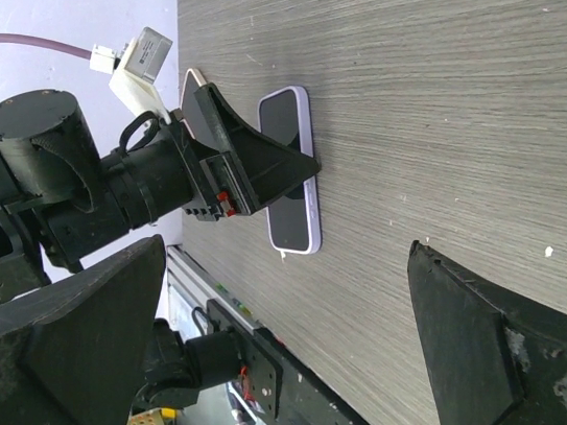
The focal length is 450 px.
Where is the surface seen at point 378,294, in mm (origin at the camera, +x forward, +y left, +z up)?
(346, -73, -63)

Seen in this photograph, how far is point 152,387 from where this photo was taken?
48.5cm

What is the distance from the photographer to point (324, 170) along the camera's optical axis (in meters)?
0.389

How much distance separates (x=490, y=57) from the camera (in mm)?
243

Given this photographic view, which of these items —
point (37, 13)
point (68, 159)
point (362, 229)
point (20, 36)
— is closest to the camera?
point (68, 159)

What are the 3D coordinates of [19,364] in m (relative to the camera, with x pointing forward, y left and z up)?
(0.073, 0.042, -0.024)

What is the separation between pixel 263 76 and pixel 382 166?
19.5 centimetres

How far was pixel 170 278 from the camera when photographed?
0.840 meters

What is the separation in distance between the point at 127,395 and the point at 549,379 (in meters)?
0.100

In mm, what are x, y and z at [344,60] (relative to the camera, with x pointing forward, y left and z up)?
(350, -48, 120)

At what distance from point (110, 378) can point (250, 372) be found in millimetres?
465

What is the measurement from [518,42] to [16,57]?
0.669 m

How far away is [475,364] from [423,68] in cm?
23.2

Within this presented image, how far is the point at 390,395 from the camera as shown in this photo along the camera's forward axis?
349 millimetres

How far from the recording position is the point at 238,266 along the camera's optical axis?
56.8 cm

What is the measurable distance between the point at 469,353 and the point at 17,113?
28.8 centimetres

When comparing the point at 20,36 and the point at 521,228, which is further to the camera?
the point at 20,36

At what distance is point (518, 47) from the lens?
0.229m

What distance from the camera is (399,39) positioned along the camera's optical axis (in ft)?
0.978

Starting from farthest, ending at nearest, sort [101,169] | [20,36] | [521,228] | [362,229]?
1. [20,36]
2. [362,229]
3. [101,169]
4. [521,228]

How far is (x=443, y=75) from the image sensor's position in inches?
10.66

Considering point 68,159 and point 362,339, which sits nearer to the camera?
point 68,159

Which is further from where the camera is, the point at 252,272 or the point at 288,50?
the point at 252,272
